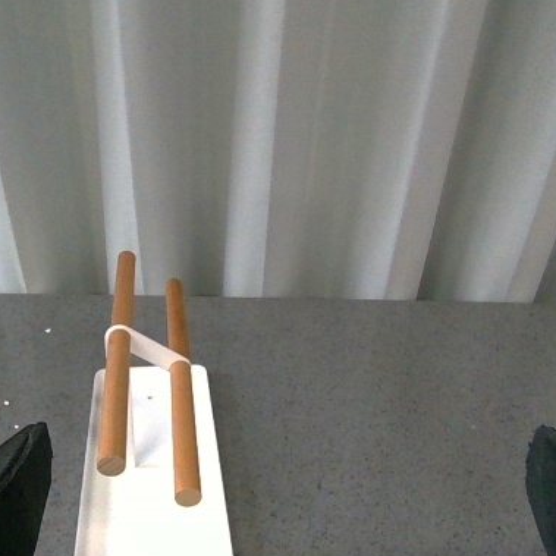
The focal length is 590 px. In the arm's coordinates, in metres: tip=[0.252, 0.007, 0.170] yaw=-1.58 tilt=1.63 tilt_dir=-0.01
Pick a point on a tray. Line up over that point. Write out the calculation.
Tray: pixel (156, 550)
Spot straight below the gripper: below the picture
Offset right in the picture ~ -0.053 m
Offset up in the picture ~ 0.217 m
Picture right, in the arm's axes = (cos(yaw), sin(yaw)) = (cos(-1.58), sin(-1.58)) = (-0.009, -1.000)
Picture up, in the arm's axes = (-sin(yaw), cos(yaw)) = (1.000, -0.009)
Move = offset right * picture right + offset up * picture up = -0.053 * (-0.009, -1.000) + 0.217 * (1.000, -0.009) = (0.217, 0.051) m
Target = tip + move = (0.252, 0.007) + (0.217, 0.051) = (0.469, 0.058) m
Length of the move = sqrt(0.217**2 + 0.051**2) = 0.223 m
Lined up before moving (within 0.02 m)? 0.223 >= 0.02, so no
